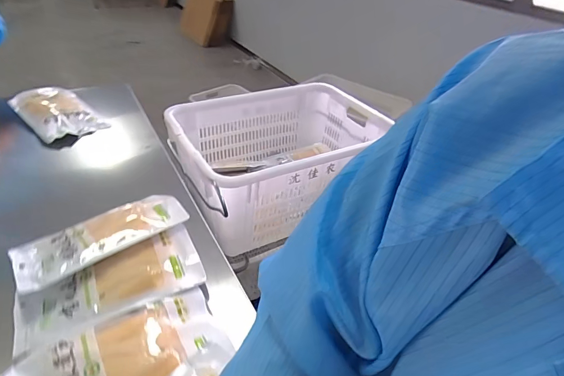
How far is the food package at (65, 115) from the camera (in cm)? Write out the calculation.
Endpoints: (8, 101), (110, 125)
Real size ~ 27.7 cm
Size in the image = sqrt((110 - 8)**2 + (125 - 101)**2) = 105 px
Focal length ~ 360 px
Depth = focal length * real size / size in the image = 360 * 27.7 / 105 = 95.0 cm
